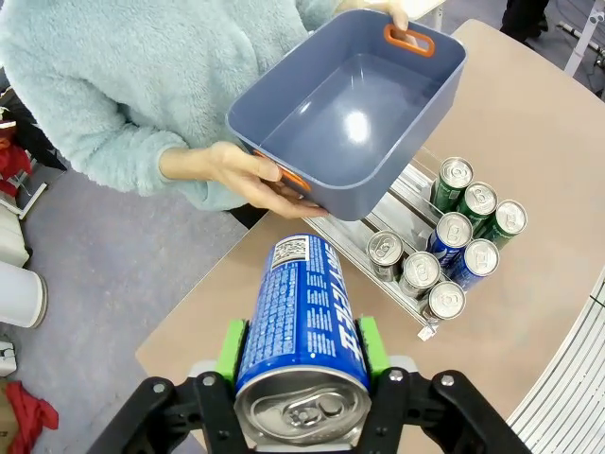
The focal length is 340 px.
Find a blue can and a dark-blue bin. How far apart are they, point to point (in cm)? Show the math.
Blue can: at (452, 234), depth ≈ 43.6 cm
Dark-blue bin: at (343, 113), depth ≈ 46.6 cm
Gap across the image ≈ 22.7 cm
Depth gap = 46.6 - 43.6 = 3.0 cm
Distance = sqrt(gap across the image^2 + depth gap^2) = sqrt(22.7^2 + 3.0^2) = 22.9 cm
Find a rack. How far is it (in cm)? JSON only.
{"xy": [406, 213], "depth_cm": 59.9}
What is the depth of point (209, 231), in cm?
167.3
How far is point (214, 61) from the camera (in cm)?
42.2
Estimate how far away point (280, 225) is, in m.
0.65
